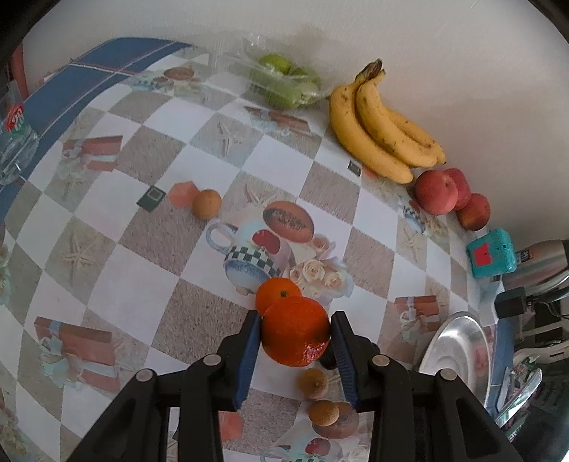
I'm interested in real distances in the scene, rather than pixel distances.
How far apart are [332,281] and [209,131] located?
0.211 m

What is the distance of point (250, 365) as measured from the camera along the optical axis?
0.277ft

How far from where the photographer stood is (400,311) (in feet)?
0.759

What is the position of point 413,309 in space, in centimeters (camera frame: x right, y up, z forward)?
(15.7, -9.3, 23.9)

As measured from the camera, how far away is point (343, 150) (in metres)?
0.309

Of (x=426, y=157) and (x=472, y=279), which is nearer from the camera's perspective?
(x=426, y=157)

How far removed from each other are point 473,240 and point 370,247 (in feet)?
1.101

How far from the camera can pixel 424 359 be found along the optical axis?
180 mm

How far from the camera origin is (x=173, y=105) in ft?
0.771

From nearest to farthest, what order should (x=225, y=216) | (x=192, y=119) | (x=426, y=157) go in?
(x=225, y=216), (x=192, y=119), (x=426, y=157)

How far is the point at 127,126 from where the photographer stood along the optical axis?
20.4 centimetres

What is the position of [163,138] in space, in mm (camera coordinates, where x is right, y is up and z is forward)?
(-132, 104, 215)

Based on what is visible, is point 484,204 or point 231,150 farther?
point 484,204

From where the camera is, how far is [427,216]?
1.066ft

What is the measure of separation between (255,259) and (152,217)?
103 mm

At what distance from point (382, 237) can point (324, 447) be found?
24.1 cm

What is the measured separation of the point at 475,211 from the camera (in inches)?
13.30

